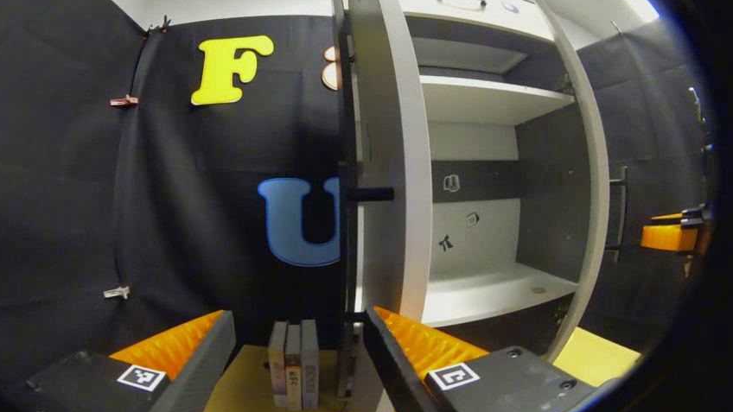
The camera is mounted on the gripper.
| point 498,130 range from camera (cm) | 70.5 |
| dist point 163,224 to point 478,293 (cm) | 92.0 |
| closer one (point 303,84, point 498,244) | point 498,244 |
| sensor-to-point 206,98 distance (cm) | 74.0 |
